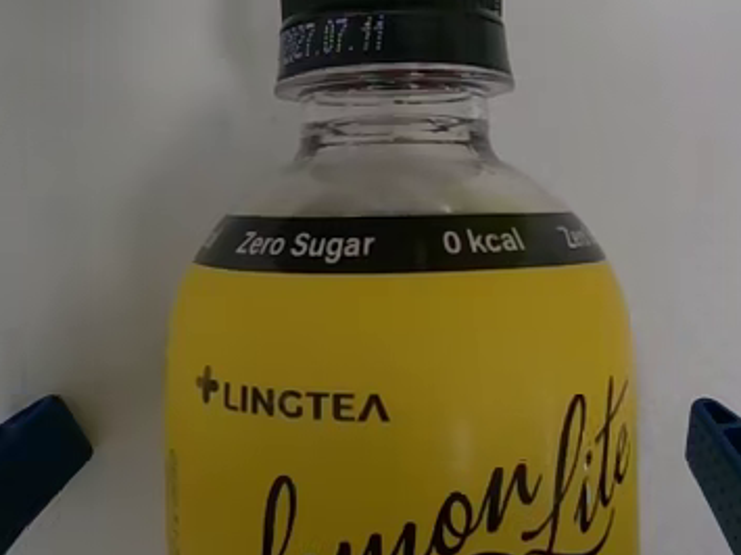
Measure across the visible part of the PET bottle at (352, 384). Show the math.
Physical size ~ 5.7 cm
Opposite edges: (165, 388), (634, 379)
Size in the image = sqrt((634 - 165)**2 + (388 - 379)**2) = 469 px
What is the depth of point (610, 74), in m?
0.15
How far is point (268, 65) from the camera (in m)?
0.14
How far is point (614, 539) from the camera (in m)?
0.09
